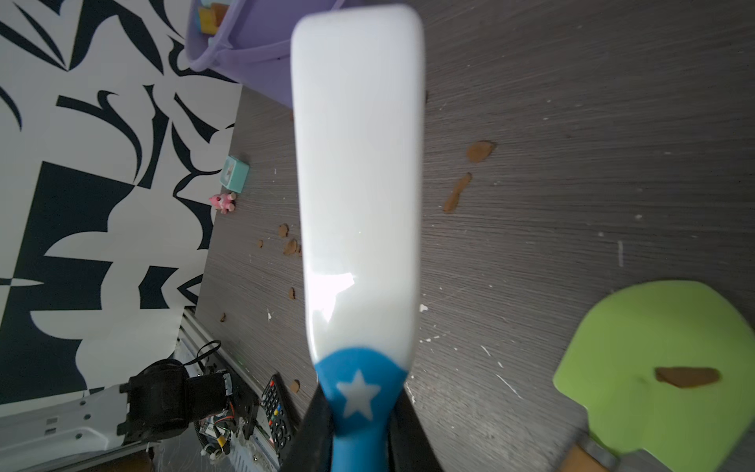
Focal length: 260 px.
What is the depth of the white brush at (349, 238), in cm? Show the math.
Physical size ≈ 3.1 cm
Endpoints: (301, 238), (420, 238)
Size in the image = 420 - 301 = 119 px
Depth = focal length · physical size / size in the image = 260 · 3.1 / 119 = 6.8 cm
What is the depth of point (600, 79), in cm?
19.7
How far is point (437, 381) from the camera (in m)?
0.24
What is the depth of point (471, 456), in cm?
21.6
